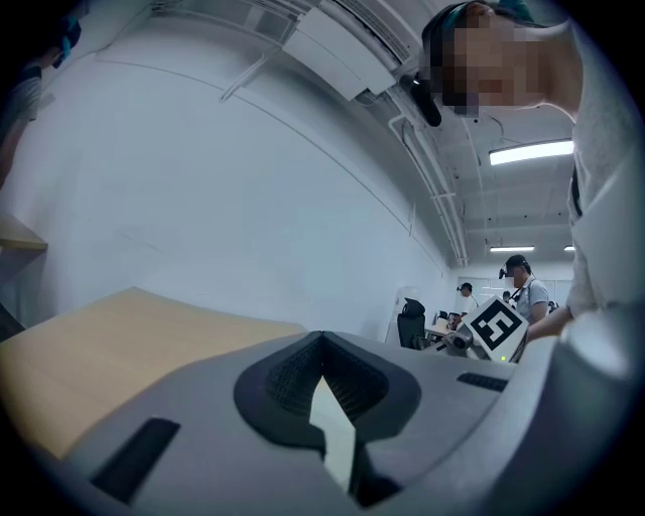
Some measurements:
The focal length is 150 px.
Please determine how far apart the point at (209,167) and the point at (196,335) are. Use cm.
87.5 centimetres
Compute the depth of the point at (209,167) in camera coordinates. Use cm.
69.3 centimetres
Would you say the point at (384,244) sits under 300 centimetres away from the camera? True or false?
true
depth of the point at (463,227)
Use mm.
2993 millimetres
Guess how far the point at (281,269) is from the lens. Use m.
0.982 metres
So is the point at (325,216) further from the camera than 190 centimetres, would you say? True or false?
false
